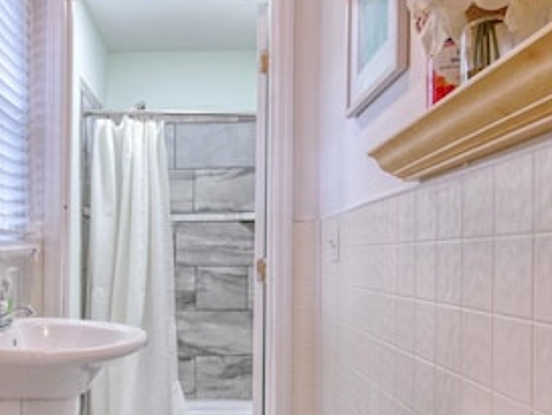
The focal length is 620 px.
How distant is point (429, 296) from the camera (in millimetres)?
1184

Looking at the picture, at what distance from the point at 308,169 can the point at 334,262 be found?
18.3 inches

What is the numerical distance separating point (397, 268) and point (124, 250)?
2.34 meters

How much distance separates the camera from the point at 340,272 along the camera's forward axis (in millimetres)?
1923

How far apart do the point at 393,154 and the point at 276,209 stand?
1138 mm

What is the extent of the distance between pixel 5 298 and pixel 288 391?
1.05 m

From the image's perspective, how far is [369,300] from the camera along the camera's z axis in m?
1.59

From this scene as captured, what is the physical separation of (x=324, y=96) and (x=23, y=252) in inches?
46.7

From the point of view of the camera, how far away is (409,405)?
49.1 inches

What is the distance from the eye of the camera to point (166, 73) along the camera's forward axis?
13.5 feet

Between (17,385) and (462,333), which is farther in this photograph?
(17,385)

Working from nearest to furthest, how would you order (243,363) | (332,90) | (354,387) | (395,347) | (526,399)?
(526,399) < (395,347) < (354,387) < (332,90) < (243,363)

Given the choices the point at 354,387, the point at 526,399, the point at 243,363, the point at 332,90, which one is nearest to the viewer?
the point at 526,399

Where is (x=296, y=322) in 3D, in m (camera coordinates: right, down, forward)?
(0.07, 0.43, 2.29)

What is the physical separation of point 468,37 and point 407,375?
26.3 inches

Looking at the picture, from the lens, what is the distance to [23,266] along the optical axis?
7.02 ft

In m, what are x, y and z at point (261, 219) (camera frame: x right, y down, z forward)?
(-0.06, 0.05, 2.38)

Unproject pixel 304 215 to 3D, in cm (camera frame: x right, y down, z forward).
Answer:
(10, 4, 234)

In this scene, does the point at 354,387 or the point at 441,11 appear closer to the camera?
the point at 441,11

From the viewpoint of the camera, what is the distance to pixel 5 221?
1.92m

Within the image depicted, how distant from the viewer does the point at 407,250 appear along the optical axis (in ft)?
4.32

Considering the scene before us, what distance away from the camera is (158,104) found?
408 cm

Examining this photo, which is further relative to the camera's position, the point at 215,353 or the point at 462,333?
the point at 215,353
